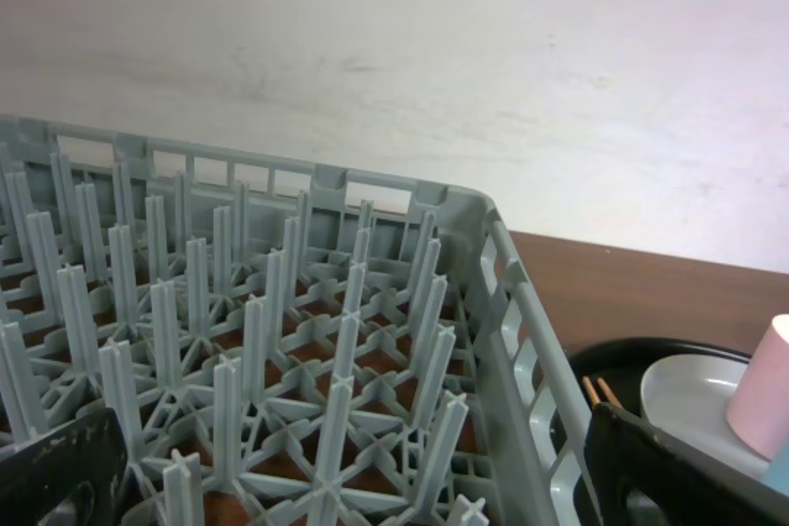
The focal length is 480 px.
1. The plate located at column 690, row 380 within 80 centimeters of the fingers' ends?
yes
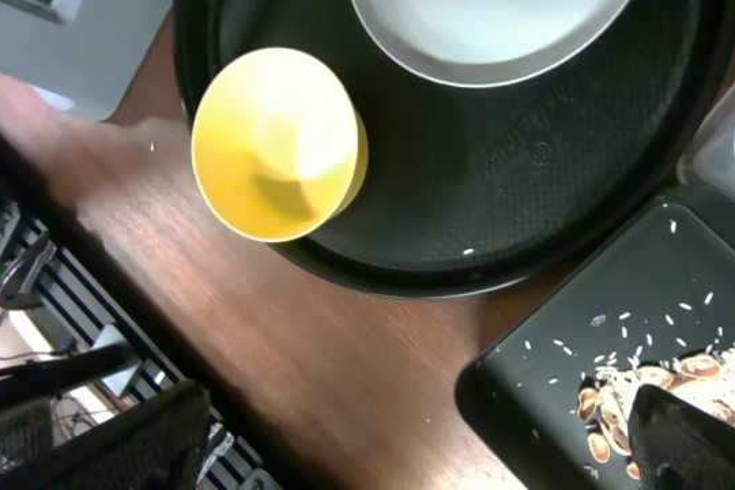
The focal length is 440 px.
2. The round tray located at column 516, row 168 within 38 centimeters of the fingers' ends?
yes
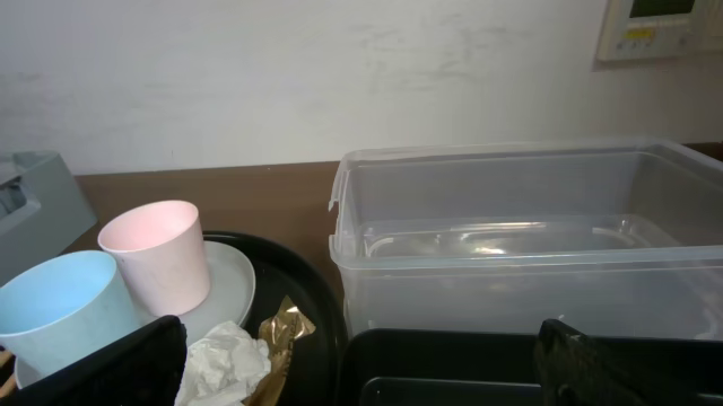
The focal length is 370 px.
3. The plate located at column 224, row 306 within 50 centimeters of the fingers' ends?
yes
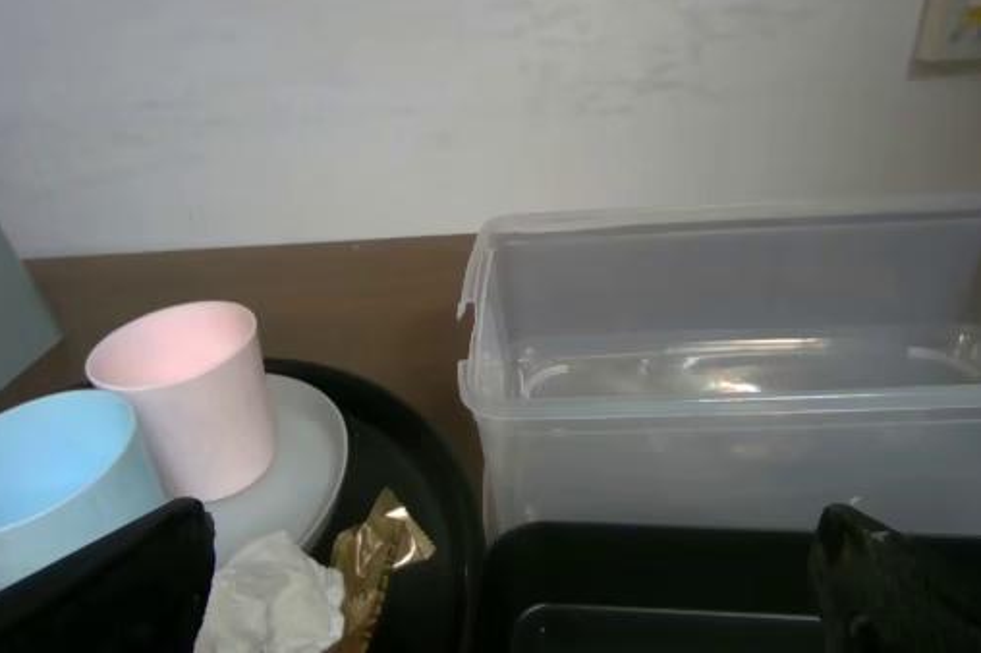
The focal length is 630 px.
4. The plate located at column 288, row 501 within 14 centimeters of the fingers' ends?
no
